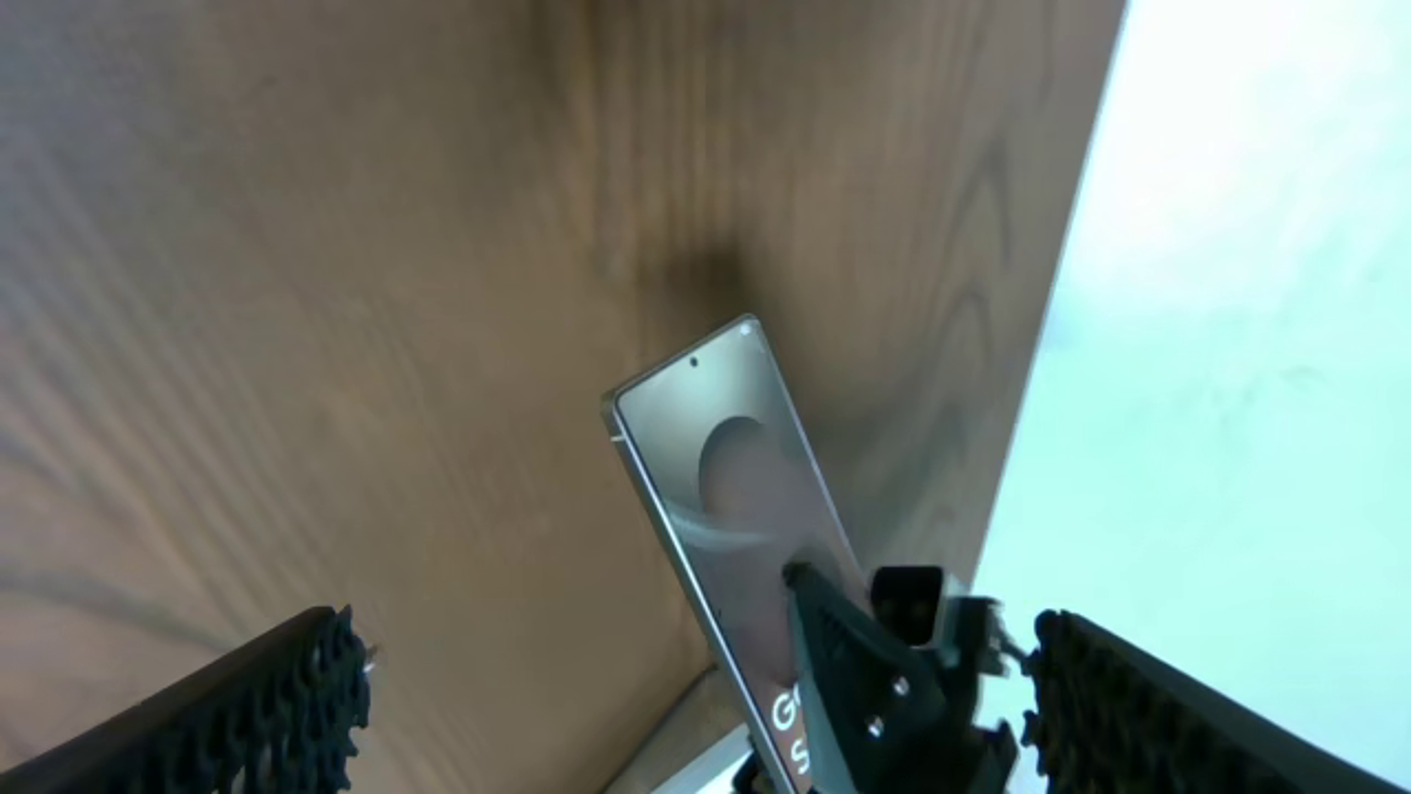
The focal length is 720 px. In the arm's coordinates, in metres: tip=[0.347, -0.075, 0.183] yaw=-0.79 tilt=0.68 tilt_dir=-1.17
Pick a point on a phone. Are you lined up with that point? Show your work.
Phone: pixel (702, 420)
Spot straight below the gripper: (329, 179)
Offset right in the image ~ 0.074 m
Offset up in the image ~ -0.070 m
Image right, in the arm's axes = (cos(yaw), sin(yaw)) = (cos(-0.79), sin(-0.79)) = (0.704, -0.710)
Image up, in the arm's axes = (-sin(yaw), cos(yaw)) = (0.710, 0.704)
Move = offset right * image right + offset up * image up = 0.074 * (0.704, -0.710) + (-0.070) * (0.710, 0.704) = (0.002, -0.102) m
Target = tip + move = (0.347, -0.075) + (0.002, -0.102) = (0.349, -0.177) m
Distance to move = sqrt(0.002**2 + (-0.102)**2) = 0.102 m
Lined up (within 0.02 m)? 0.102 >= 0.02, so no
